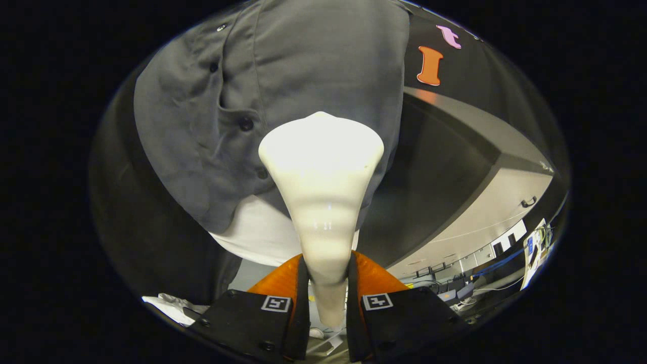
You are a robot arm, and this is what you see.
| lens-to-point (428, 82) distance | 60.0cm |
